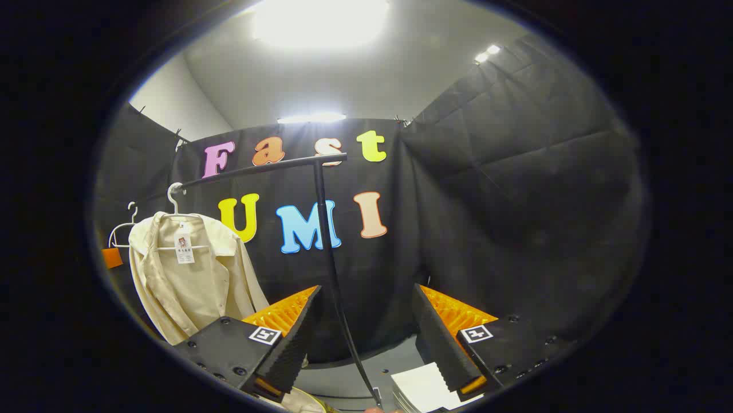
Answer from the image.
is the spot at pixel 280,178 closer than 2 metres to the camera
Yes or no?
Yes
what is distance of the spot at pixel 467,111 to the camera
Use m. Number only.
0.68
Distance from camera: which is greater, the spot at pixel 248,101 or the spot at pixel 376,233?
spot at pixel 248,101
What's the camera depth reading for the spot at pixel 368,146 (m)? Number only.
1.30
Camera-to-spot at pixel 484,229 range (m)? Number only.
0.69
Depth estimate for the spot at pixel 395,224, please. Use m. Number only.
1.26
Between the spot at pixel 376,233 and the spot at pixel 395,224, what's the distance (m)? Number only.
0.16
